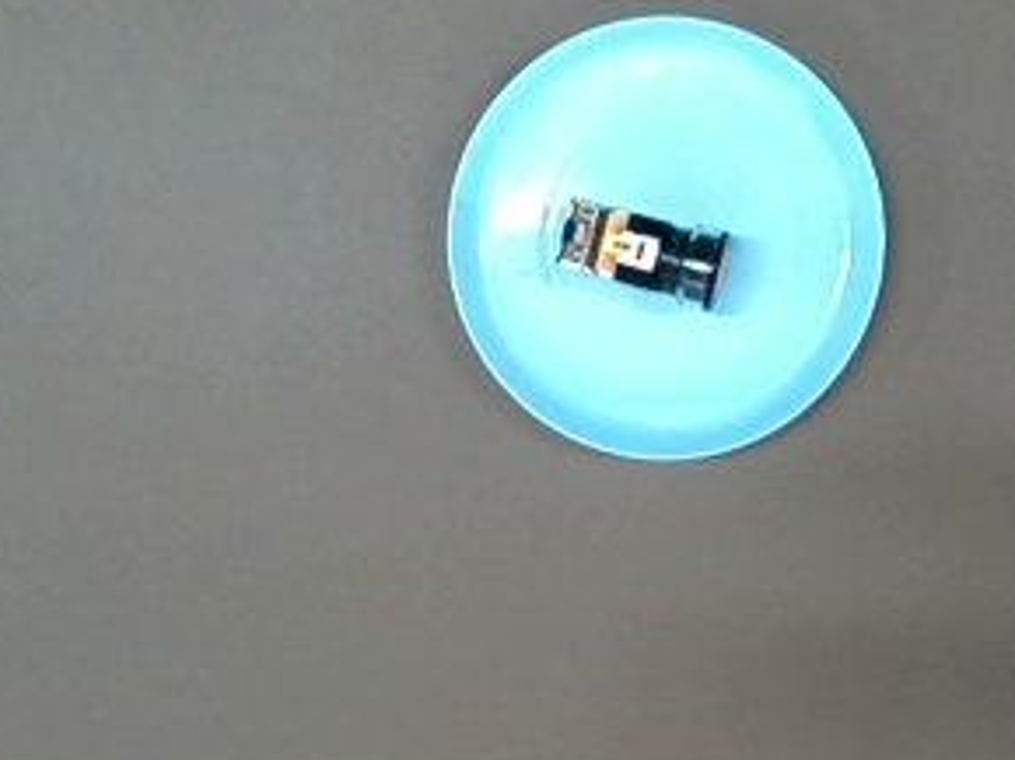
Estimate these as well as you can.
What displacement of the orange switch at (645, 260), in camera-frame left/right, up/down and forward/back, would make it coincide with the light blue plate at (764, 369)?

Right: 5.1cm / down: 4.1cm / forward: 3.7cm

Would the gripper, opening to 50cm, be too small for the light blue plate at (764, 369)? Reply YES or NO.

NO

